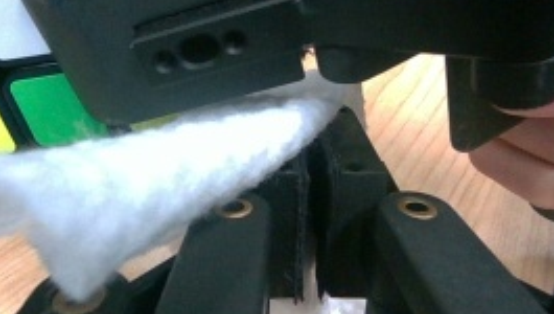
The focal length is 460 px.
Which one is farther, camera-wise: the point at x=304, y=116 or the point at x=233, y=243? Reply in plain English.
Of the pair the point at x=304, y=116 and the point at x=233, y=243, the one farther out is the point at x=304, y=116.

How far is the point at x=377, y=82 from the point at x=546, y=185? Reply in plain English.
The vector from the point at x=377, y=82 to the point at x=546, y=185 has a length of 15.8 centimeters.

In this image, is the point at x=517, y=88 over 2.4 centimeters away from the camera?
Yep.

